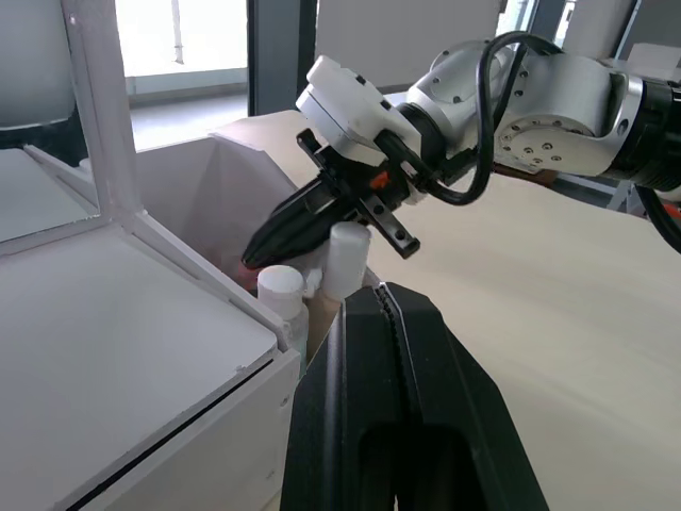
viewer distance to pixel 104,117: 17.9 centimeters
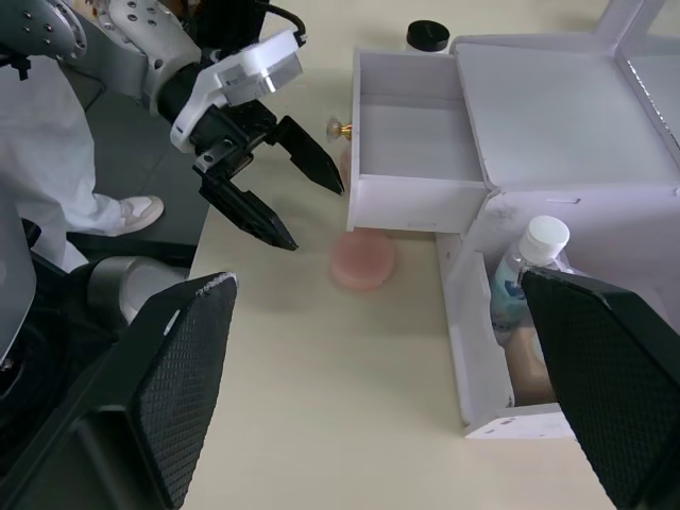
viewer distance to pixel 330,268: 34.1 centimeters
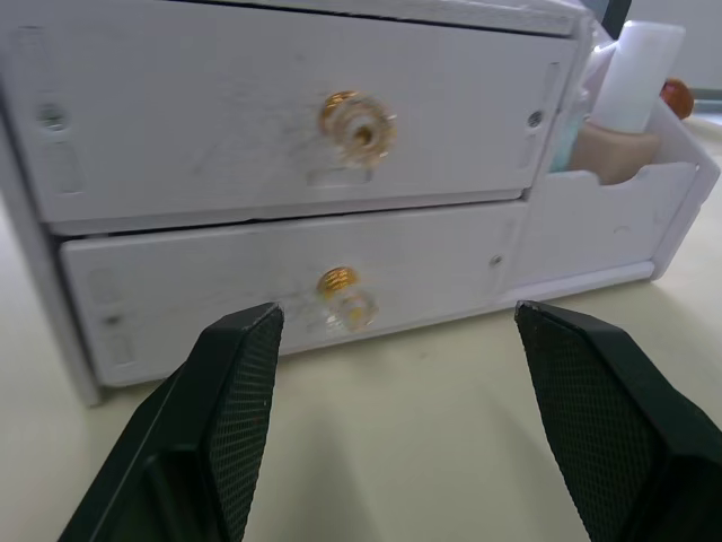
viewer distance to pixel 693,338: 19.4 centimeters
